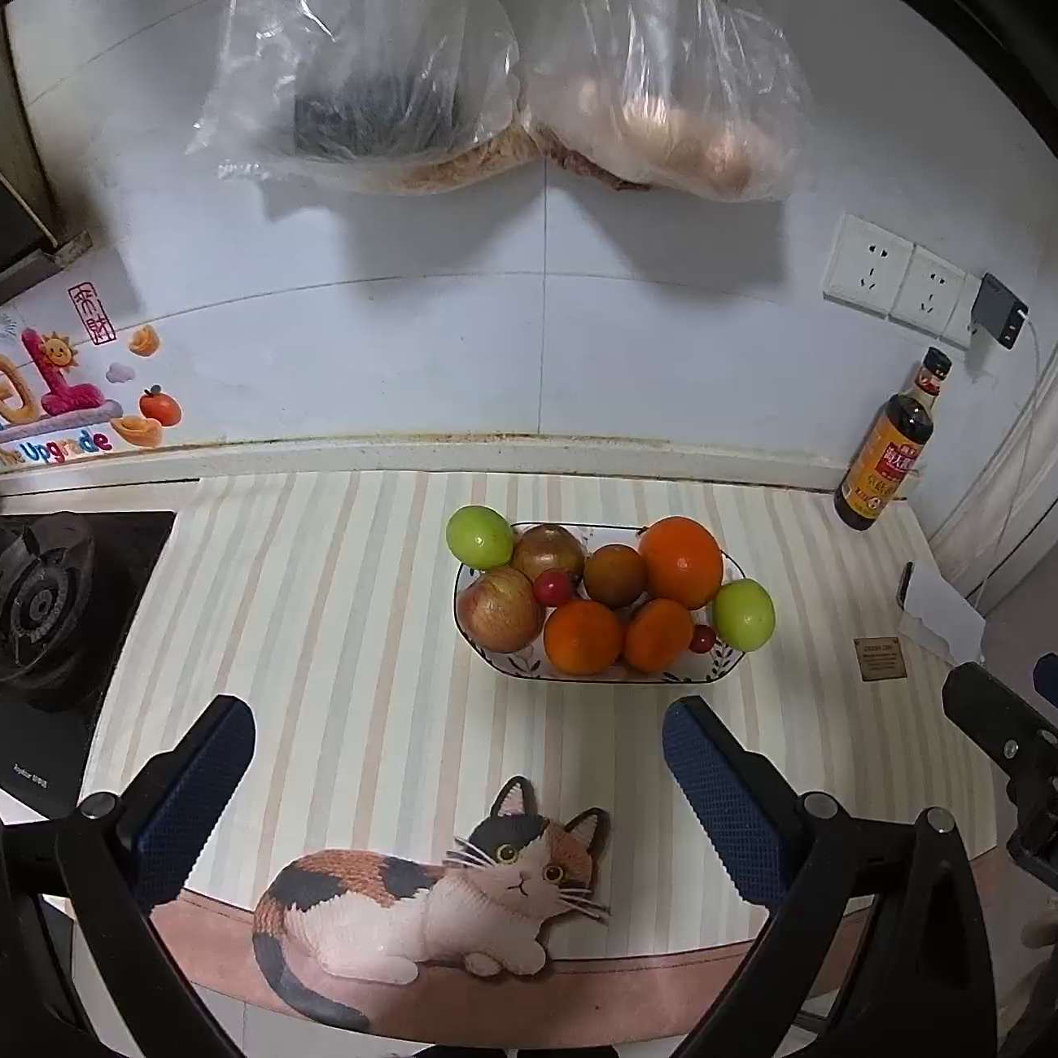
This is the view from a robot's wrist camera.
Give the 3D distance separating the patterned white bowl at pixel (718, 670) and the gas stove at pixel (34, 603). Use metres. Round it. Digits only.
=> 0.76
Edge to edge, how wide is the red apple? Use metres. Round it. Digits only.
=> 0.06
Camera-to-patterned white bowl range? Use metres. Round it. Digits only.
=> 0.37
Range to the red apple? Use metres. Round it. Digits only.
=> 0.37
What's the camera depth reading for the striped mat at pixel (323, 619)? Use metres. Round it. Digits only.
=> 0.45
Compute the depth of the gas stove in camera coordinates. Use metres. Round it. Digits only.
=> 0.46
